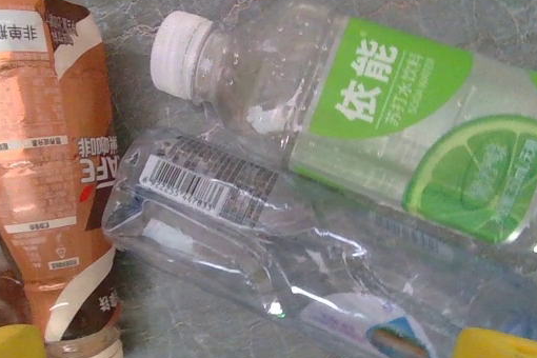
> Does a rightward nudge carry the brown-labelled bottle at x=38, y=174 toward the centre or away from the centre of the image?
toward the centre
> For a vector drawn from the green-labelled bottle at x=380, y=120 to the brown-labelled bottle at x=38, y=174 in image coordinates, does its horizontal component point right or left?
left
